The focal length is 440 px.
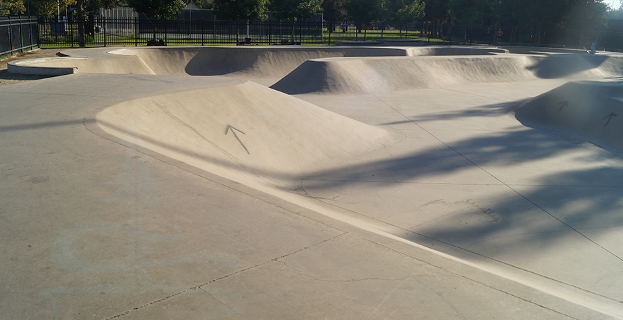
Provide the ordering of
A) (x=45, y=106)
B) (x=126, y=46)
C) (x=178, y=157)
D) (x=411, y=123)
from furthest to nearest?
(x=126, y=46) → (x=411, y=123) → (x=45, y=106) → (x=178, y=157)

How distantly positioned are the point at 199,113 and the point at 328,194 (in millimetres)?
3086

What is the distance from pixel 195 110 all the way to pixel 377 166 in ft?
12.6

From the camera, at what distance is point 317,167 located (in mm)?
8859

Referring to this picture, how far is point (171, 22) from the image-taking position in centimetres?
2725

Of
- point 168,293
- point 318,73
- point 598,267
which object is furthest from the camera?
point 318,73

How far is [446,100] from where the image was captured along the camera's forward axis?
17.5 meters

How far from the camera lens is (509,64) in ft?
81.1

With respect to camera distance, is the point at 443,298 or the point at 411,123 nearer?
the point at 443,298

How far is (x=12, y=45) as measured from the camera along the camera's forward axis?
19250mm

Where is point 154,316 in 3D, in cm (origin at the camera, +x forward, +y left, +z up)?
(277, 99, -99)

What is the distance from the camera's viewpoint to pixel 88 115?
704 centimetres

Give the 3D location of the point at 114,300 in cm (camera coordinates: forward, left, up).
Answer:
(288, 130, -93)

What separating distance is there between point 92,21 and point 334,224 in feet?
84.9

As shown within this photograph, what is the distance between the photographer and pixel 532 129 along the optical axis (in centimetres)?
1322

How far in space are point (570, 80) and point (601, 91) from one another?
41.5 feet

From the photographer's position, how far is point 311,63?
1917 centimetres

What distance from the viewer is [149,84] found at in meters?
10.6

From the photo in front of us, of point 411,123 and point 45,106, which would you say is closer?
point 45,106

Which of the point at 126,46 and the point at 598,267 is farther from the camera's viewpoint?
the point at 126,46

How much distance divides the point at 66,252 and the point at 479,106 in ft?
51.9

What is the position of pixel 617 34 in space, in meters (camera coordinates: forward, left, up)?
(42.19, -29.59, 12.14)

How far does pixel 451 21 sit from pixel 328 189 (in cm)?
5842
